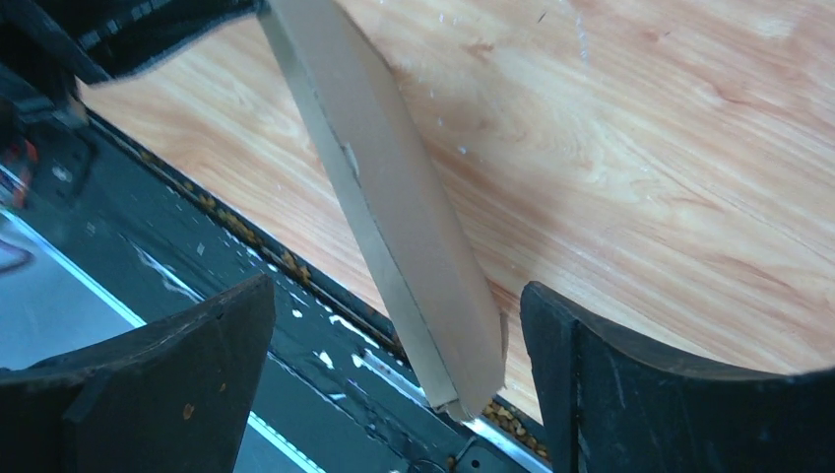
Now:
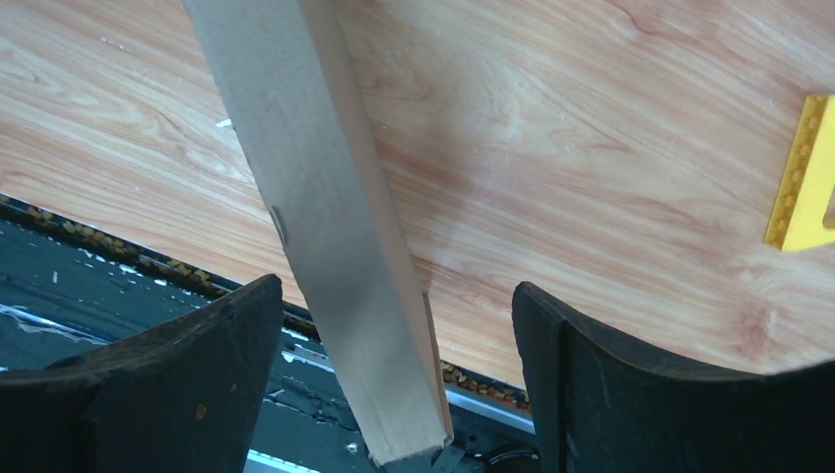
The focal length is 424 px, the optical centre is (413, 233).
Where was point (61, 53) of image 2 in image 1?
[261, 85]
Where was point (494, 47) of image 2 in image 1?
[585, 104]
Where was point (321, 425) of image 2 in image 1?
[371, 441]
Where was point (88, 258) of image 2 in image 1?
[227, 237]
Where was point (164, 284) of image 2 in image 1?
[275, 270]
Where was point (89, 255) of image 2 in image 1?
[228, 235]
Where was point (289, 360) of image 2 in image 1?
[357, 364]
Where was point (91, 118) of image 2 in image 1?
[264, 131]
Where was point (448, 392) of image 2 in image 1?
[503, 439]
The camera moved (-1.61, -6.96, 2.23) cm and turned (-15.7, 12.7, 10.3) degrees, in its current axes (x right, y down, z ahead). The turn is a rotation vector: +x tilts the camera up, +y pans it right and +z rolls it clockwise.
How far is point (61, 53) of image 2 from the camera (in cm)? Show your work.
Match in image 1: (261, 85)
Lens distortion: small
Corrected for the turn = (261, 85) rotated by (15.7, -12.7, -10.3) degrees = (63, -45)
Parallax in y = -45 - 53 = -98 px
Pixels from centre = -45 - 233 = -278 px
Depth = (focal length × move down - pixels from centre × move ahead) / parallax = (424 × (-6.96) - (-278) × 2.23) / (-98) = (-2951.04 - (-619.94)) / (-98) = -2331.1 / (-98) = 23.8 cm
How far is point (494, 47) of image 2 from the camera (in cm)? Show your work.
Match in image 1: (585, 104)
Lens distortion: small
Corrected for the turn = (585, 104) rotated by (15.7, -12.7, -10.3) degrees = (461, -49)
Parallax in y = -49 - 47 = -96 px
Pixels from centre = -49 - 233 = -282 px
Depth = (focal length × move down - pixels from centre × move ahead) / parallax = (424 × (-6.96) - (-282) × 2.23) / (-96) = (-2951.04 - (-628.86)) / (-96) = -2322.18 / (-96) = 24.2 cm
